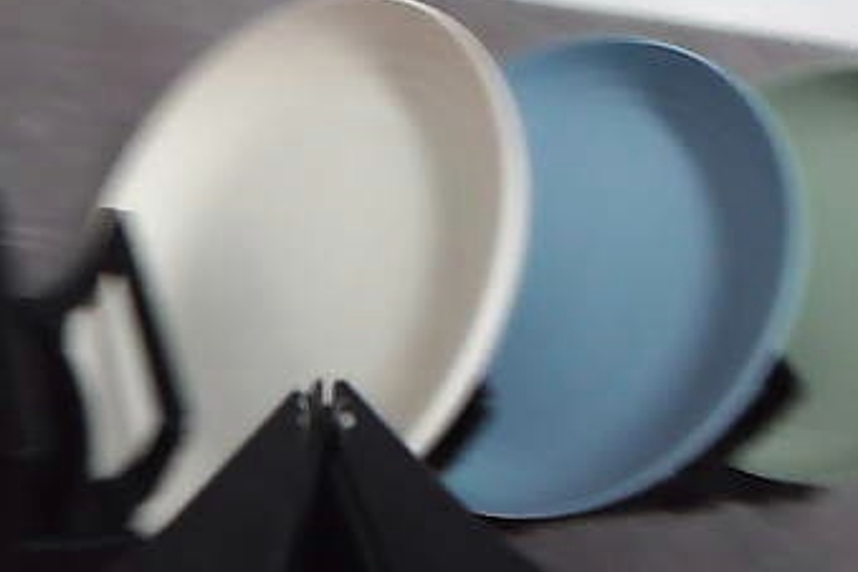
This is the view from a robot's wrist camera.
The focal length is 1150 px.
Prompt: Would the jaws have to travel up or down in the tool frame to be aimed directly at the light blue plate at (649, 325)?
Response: down

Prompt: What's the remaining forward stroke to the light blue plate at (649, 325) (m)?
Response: 0.274 metres

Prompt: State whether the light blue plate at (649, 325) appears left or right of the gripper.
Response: right

